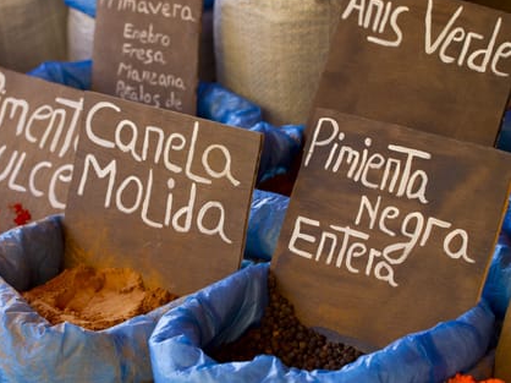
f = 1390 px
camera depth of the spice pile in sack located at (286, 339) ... 67.6 in.
